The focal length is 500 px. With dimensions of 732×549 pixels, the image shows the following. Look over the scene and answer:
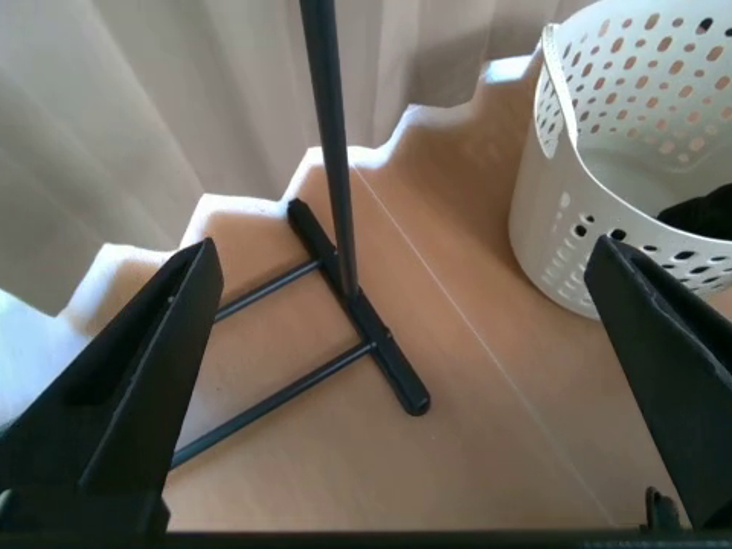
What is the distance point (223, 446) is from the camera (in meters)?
0.69

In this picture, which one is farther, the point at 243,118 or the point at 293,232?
the point at 293,232

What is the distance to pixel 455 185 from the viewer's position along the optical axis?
88.5 cm

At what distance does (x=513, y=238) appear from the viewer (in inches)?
30.80

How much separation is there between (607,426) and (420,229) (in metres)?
0.41

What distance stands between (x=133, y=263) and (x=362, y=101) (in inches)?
18.08

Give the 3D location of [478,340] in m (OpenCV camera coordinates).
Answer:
(0.171, 0.101, 0.757)

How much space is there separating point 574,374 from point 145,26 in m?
0.72

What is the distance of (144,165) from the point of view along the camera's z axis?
2.228ft

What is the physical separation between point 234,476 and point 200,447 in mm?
62

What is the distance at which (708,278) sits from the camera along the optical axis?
0.56 metres

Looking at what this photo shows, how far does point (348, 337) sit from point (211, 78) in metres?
0.41

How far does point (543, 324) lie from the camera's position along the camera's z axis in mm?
768

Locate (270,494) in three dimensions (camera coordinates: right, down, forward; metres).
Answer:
(-0.128, 0.296, 0.666)

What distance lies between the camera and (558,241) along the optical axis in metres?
0.62

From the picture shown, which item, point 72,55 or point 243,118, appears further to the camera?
point 243,118

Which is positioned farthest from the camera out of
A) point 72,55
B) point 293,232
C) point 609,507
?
point 293,232

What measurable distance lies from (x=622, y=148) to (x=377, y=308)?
0.51 meters

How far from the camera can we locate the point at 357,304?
0.75 metres

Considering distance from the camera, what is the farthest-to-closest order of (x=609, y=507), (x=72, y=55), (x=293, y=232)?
(x=293, y=232) → (x=609, y=507) → (x=72, y=55)

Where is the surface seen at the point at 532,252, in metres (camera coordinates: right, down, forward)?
(0.241, -0.032, 0.717)

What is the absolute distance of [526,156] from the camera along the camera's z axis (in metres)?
0.63

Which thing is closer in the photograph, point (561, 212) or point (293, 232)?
point (561, 212)
